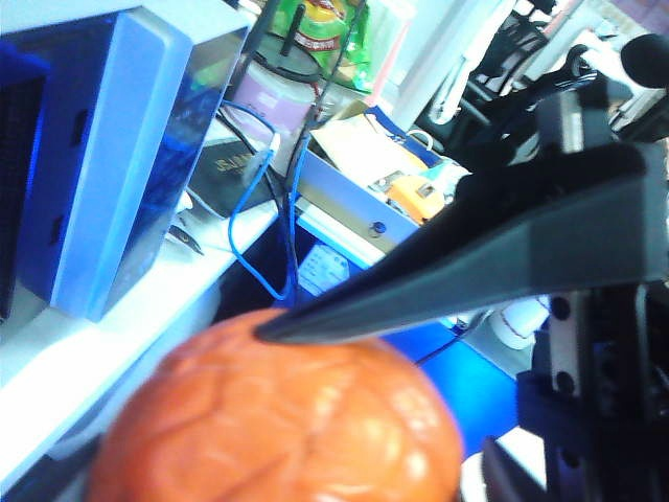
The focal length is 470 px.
farther one between the orange near (277, 413) and pixel (444, 42): Pixel (444, 42).
range to pixel (594, 346): 0.127 metres.
deeper of pixel (78, 152) and pixel (614, 366): Pixel (78, 152).
which nearer the microwave near (99, 157) or pixel (124, 272): The microwave near (99, 157).
spatial distance the orange near (277, 413) to the microwave near (99, 157): 0.251 metres.
pixel (256, 178) z distance from camera: 0.511 metres.
